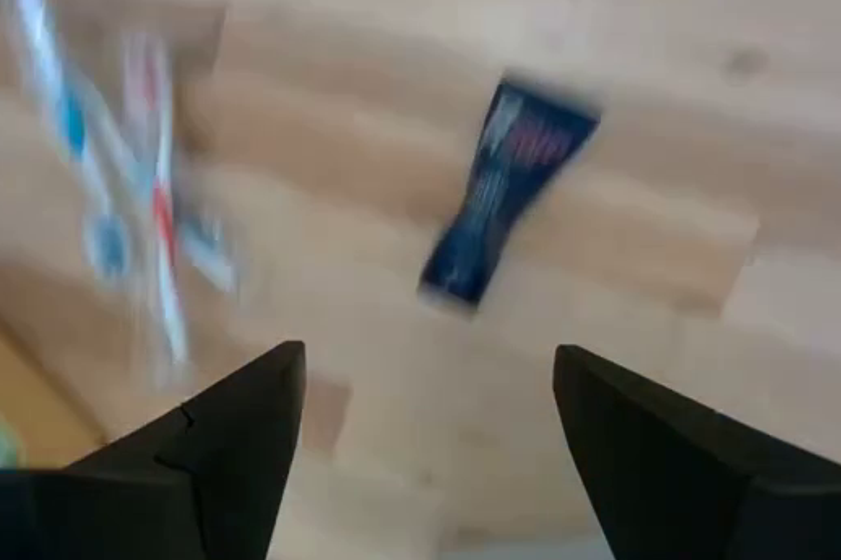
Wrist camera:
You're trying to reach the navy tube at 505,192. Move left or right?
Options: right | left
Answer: right
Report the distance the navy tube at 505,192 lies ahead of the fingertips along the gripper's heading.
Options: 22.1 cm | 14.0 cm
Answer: 14.0 cm
